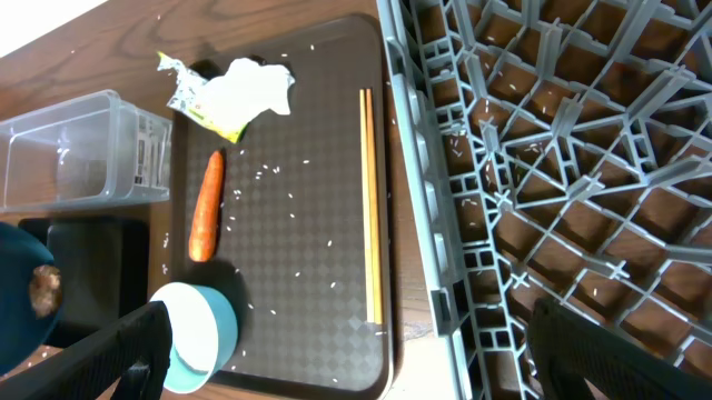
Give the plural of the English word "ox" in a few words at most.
oxen
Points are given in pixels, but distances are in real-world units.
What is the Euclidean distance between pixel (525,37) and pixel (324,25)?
21.6 centimeters
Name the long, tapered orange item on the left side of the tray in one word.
Carrot
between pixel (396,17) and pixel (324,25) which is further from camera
pixel (324,25)
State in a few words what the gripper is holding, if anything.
nothing
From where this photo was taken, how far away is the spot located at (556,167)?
29.7 centimeters
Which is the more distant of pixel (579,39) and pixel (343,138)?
pixel (343,138)
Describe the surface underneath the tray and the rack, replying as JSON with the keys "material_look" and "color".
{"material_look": "wood grain", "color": "brown"}
